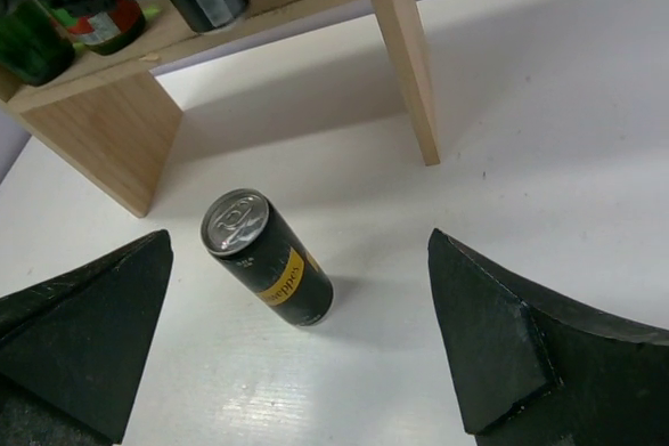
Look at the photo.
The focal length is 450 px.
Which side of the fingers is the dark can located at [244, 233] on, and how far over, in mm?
Left 43 millimetres.
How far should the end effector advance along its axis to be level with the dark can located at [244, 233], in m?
0.093 metres.
